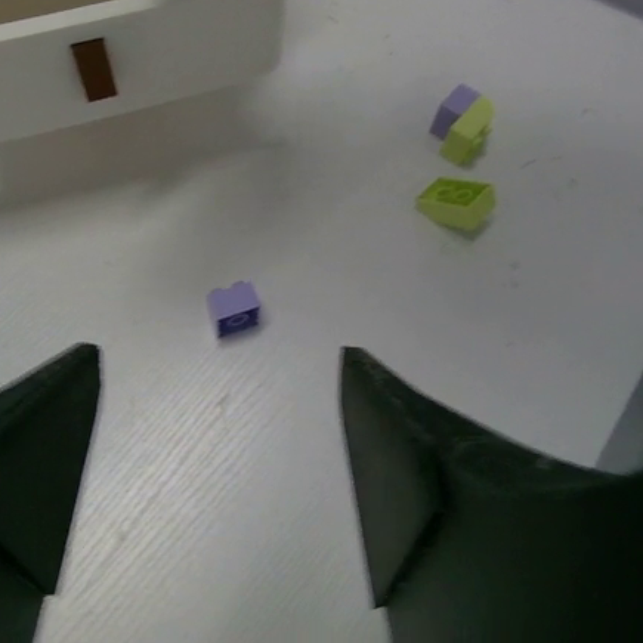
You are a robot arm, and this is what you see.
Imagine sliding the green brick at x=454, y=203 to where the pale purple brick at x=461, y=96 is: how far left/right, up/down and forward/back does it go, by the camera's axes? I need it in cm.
right 1.9cm / up 9.1cm / forward 3.3cm
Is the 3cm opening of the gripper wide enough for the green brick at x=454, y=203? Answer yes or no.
no
